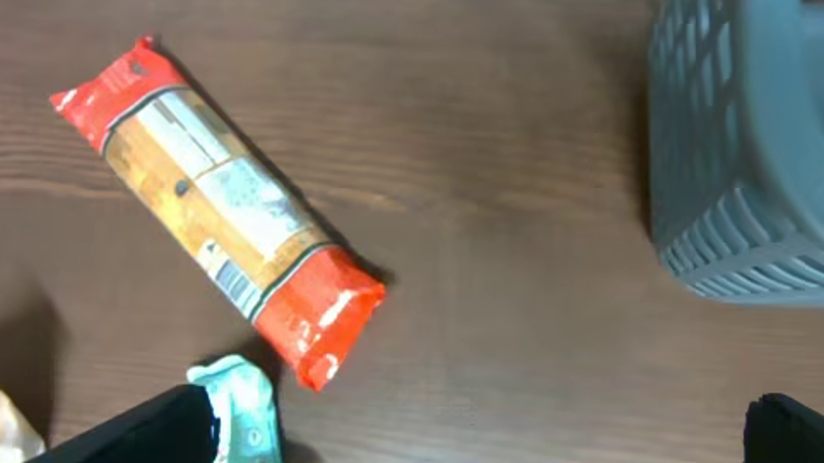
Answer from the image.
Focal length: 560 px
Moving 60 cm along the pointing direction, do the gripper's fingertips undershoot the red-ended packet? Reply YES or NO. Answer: NO
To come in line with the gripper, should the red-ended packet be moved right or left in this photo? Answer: right
